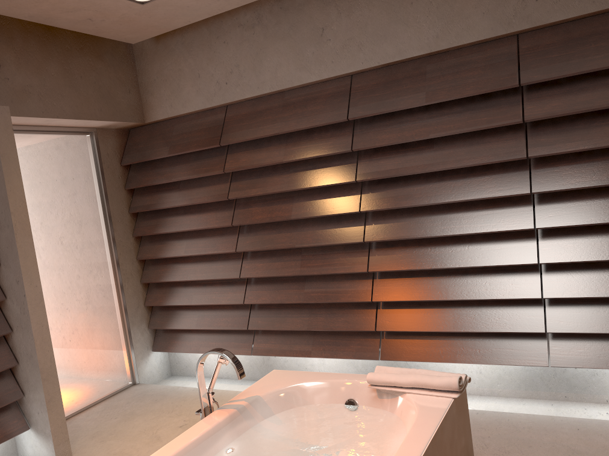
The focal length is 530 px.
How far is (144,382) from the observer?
13.9ft

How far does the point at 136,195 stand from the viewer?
4.27 metres

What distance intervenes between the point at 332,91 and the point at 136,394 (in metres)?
2.59

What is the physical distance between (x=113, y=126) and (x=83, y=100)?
16.8 inches

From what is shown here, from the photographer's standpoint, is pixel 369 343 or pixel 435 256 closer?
pixel 435 256

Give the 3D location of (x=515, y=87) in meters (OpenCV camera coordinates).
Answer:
(1.14, -0.76, 2.88)

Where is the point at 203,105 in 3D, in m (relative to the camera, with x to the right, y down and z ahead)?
(-0.72, -0.88, 3.84)

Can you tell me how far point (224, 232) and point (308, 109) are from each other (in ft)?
3.63

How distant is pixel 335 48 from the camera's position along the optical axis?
10.8 feet

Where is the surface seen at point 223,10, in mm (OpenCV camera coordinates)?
(-507, -1357, 3334)

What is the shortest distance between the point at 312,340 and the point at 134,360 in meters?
1.50

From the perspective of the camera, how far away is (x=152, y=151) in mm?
4069

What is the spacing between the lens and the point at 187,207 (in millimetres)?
4064

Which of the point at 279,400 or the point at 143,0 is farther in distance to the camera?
the point at 143,0

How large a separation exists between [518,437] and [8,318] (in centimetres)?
278

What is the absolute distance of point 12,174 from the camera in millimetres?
2899

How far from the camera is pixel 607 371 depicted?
292cm

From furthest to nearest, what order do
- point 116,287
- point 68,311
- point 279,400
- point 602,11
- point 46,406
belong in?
1. point 116,287
2. point 68,311
3. point 46,406
4. point 602,11
5. point 279,400

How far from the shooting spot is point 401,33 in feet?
10.2

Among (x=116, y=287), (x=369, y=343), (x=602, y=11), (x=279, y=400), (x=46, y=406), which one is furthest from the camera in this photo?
(x=116, y=287)

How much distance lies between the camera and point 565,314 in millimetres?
2857

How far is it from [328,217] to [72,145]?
195cm

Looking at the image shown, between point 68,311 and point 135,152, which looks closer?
point 68,311
